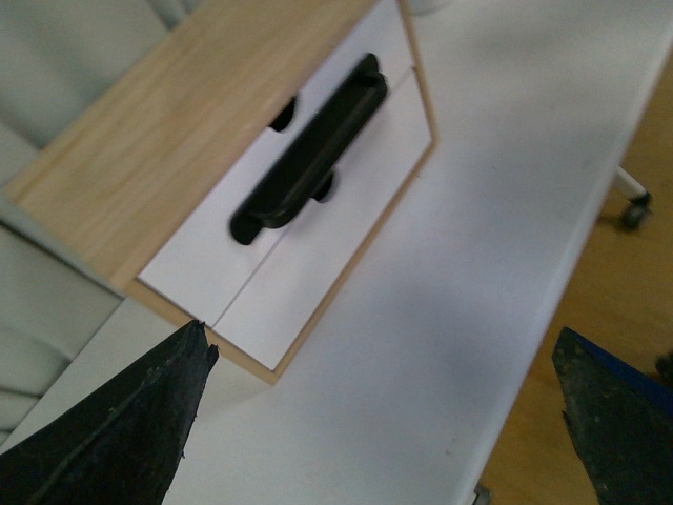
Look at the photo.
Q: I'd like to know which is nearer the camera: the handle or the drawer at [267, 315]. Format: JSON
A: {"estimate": "handle"}
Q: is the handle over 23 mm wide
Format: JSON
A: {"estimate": true}
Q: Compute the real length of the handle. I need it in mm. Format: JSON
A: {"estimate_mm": 181}
